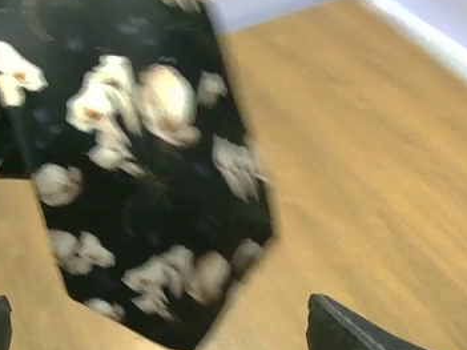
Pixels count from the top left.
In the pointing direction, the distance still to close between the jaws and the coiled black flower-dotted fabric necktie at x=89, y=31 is 40 millimetres.
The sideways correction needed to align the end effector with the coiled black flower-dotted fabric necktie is 15 millimetres to the left.
